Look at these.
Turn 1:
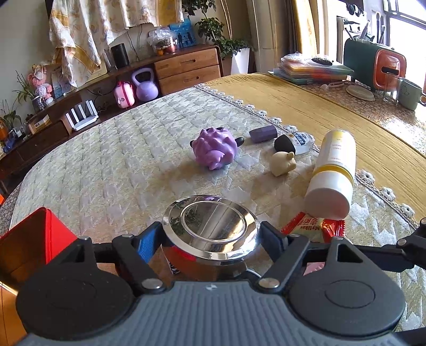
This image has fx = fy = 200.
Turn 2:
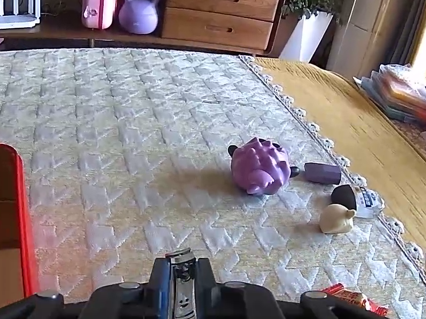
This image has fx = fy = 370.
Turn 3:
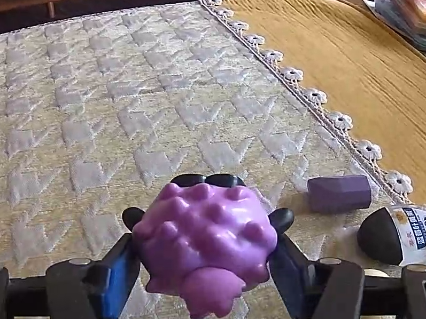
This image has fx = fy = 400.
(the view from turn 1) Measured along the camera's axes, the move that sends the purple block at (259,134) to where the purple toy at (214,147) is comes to 6.2 centimeters to the left, 2.5 centimeters down and 4.8 centimeters back.
